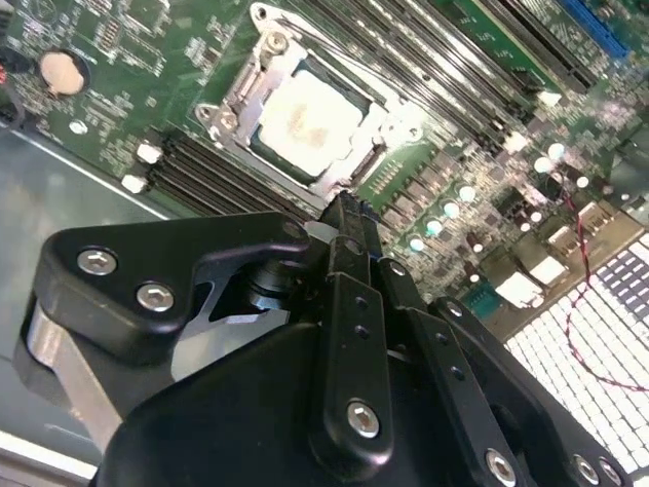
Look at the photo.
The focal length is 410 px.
The spot at pixel (78, 233) is at a depth of 3 inches.
The range from the camera to the spot at pixel (343, 94) is 8 inches.
A straight line from the spot at pixel (88, 198) to the spot at pixel (331, 92) would be 5 inches long.
Going straight from the spot at pixel (638, 78) to the spot at pixel (78, 233) covers 10 inches.
The spot at pixel (353, 70) and the spot at pixel (554, 330) are 7 inches apart.
